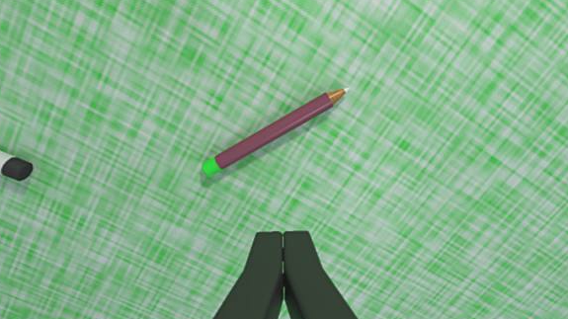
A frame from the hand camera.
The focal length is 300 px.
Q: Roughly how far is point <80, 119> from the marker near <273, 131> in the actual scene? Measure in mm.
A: 142 millimetres
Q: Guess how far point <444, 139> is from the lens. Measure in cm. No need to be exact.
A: 23 centimetres
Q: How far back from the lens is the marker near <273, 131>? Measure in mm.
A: 213 millimetres
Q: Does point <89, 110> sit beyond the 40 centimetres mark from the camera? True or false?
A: False
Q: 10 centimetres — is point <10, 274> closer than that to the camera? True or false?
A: False
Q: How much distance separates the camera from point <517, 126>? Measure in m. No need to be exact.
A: 0.23 metres
